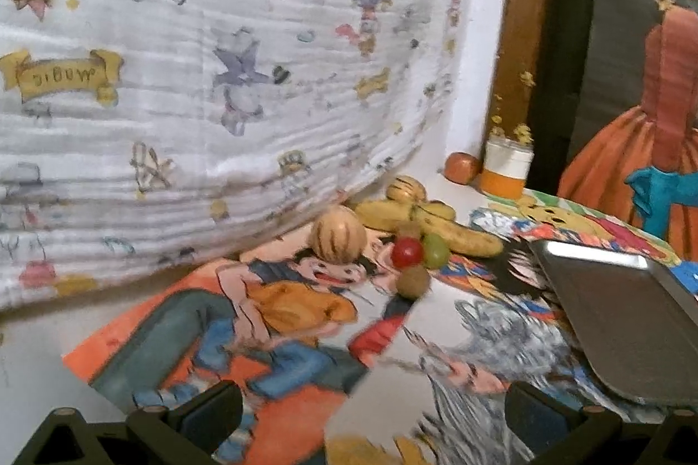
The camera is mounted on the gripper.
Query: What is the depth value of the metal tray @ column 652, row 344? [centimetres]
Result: about 30.9 centimetres
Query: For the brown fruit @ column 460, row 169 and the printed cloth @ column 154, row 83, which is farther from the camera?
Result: the brown fruit
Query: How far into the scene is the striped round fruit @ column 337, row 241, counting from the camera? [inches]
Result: about 13.6 inches
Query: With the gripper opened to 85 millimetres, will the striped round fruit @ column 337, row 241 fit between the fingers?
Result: yes
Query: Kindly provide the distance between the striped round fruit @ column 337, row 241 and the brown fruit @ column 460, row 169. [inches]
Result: about 17.5 inches
